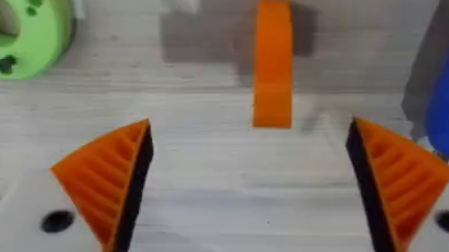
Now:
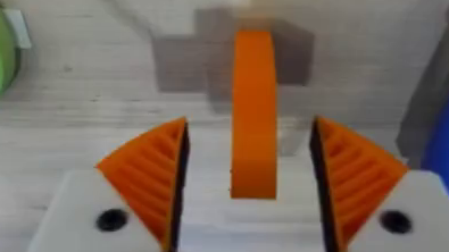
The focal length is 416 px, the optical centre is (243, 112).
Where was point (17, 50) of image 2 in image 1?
[74, 20]
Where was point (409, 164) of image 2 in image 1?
[416, 129]
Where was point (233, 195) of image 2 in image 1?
[257, 123]
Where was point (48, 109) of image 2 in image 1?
[96, 75]
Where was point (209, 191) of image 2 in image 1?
[233, 155]
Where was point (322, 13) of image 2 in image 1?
out of view
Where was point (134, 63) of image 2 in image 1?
[171, 31]
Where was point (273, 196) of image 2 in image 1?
[290, 123]
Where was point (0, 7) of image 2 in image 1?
out of view
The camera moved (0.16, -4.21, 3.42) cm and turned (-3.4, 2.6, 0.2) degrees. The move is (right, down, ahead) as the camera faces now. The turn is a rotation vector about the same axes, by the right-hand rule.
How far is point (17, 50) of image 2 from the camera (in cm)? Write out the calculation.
Same point in image 1: (74, 20)
Lens distortion: small
Without the rotation = (74, 20) rotated by (3.4, -2.6, -0.2) degrees = (48, -8)
Shift in y = -8 - 50 = -58 px
Pixels from centre = -8 - 112 = -120 px
Depth = (focal length * move down - pixels from centre * move ahead) / shift = (416 * (-4.21) - (-120) * 3.42) / (-58) = (-1751.36 - (-410.4)) / (-58) = -1340.96 / (-58) = 23.1 cm
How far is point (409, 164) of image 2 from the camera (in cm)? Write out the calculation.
Same point in image 1: (416, 129)
Lens distortion: small
Without the rotation = (416, 129) rotated by (3.4, -2.6, -0.2) degrees = (394, 104)
Shift in y = 104 - 164 = -60 px
Pixels from centre = 104 - 112 = -8 px
Depth = (focal length * move down - pixels from centre * move ahead) / shift = (416 * (-4.21) - (-8) * 3.42) / (-60) = (-1751.36 - (-27.36)) / (-60) = -1724 / (-60) = 28.7 cm
